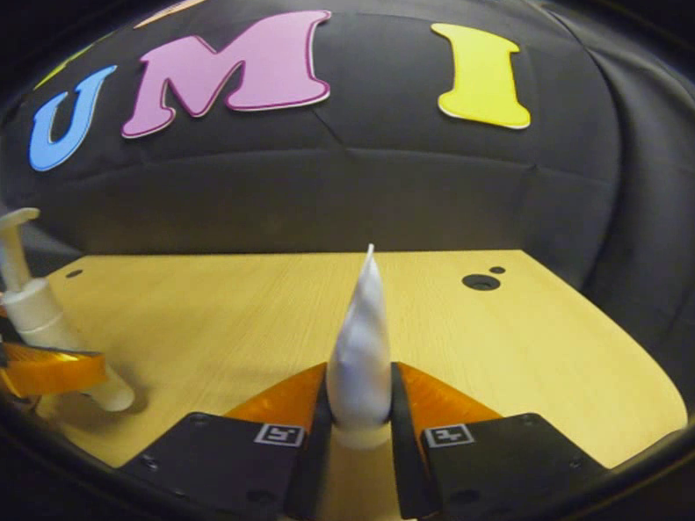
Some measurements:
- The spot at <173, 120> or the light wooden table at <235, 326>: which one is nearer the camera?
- the light wooden table at <235, 326>
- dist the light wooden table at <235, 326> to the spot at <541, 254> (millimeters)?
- 635 mm
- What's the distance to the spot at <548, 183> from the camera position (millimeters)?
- 393 mm
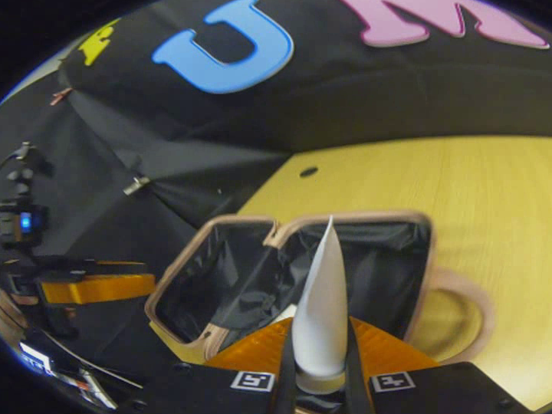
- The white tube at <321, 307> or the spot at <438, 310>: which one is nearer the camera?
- the white tube at <321, 307>
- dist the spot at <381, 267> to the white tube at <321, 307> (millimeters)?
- 186 mm
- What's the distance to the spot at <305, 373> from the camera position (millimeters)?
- 81 mm
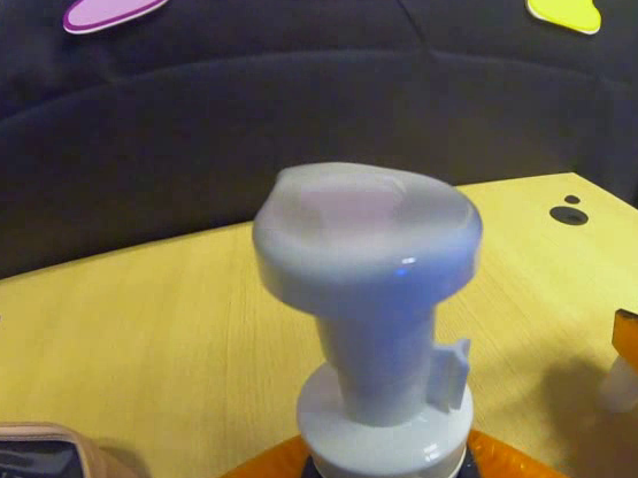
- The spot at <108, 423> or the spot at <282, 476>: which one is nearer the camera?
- the spot at <282, 476>
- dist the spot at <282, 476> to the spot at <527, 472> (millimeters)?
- 77 mm
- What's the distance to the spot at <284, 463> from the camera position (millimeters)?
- 102 mm
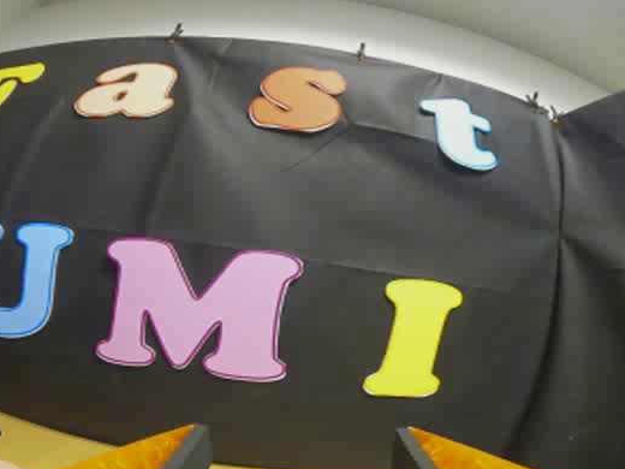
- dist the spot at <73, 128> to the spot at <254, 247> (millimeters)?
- 545 mm
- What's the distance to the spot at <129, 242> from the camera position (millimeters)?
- 635 mm
